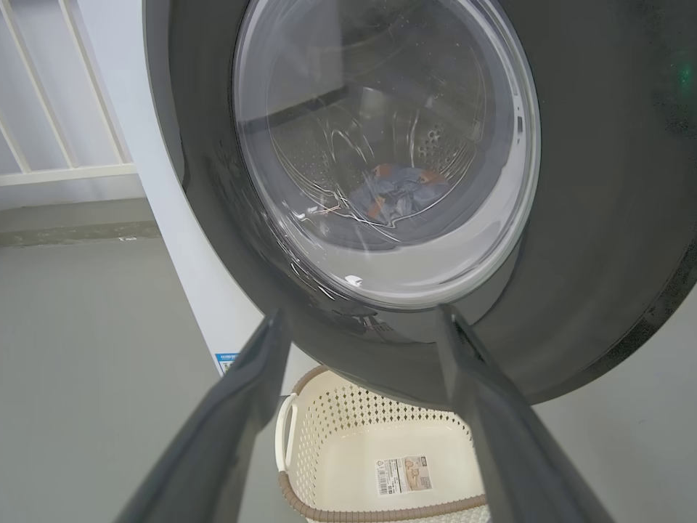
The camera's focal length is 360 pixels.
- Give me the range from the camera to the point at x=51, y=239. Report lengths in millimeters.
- 1106 mm
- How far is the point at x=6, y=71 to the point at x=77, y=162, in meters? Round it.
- 0.28 m
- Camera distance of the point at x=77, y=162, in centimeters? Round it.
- 109 cm
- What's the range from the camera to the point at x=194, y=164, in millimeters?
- 364 mm
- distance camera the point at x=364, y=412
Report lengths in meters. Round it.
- 0.56 m
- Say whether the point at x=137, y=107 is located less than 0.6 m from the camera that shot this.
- Yes
